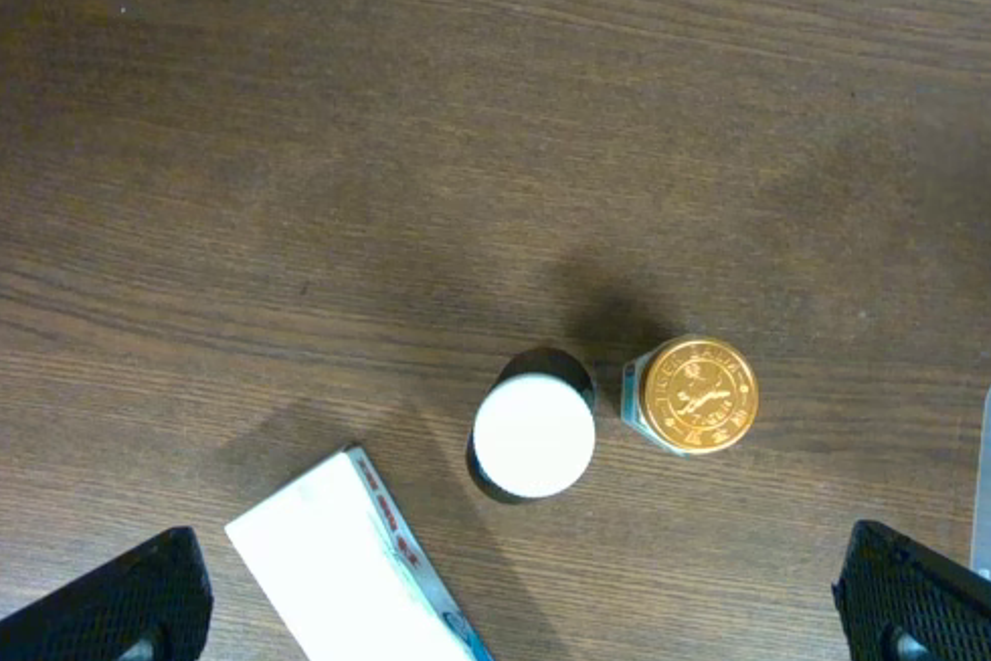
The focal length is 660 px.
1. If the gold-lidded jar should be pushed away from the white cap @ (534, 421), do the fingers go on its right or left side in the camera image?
left
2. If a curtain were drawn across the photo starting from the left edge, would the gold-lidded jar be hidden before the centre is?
no
